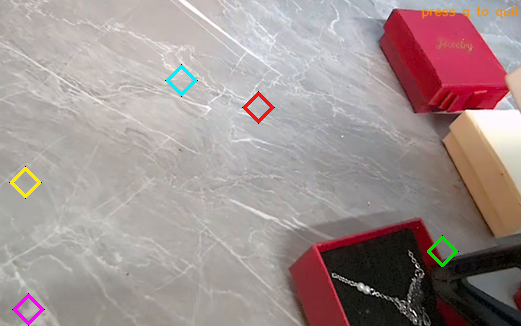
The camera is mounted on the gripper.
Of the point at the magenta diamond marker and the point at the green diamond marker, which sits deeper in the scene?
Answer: point at the green diamond marker
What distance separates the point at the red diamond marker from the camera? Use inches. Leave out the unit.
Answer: 11.7
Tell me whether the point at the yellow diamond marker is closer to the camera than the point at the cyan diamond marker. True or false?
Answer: True
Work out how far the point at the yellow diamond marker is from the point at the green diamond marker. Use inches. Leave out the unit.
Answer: 10.1
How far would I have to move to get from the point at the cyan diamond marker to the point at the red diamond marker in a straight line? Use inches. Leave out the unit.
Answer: 2.2
